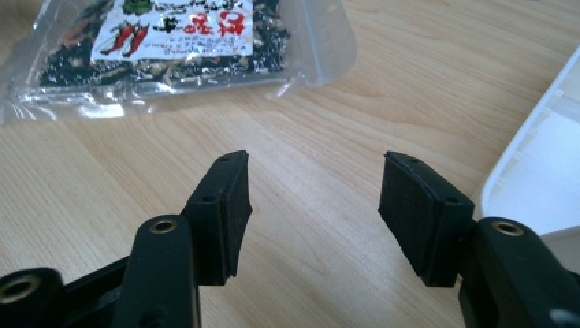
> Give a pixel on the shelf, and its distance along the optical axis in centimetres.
not in view
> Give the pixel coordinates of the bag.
178,41
